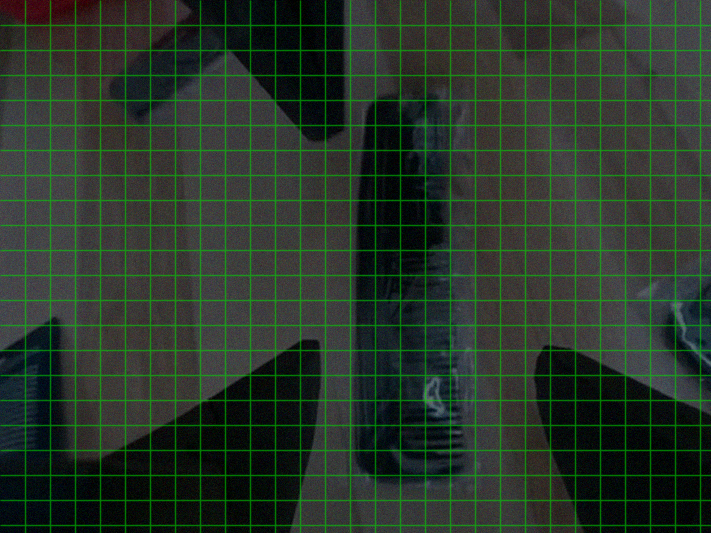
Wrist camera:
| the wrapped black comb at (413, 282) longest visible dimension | 13.0 centimetres. |
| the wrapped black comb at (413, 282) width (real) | 3.6 centimetres. |
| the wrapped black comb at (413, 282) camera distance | 15.0 centimetres. |
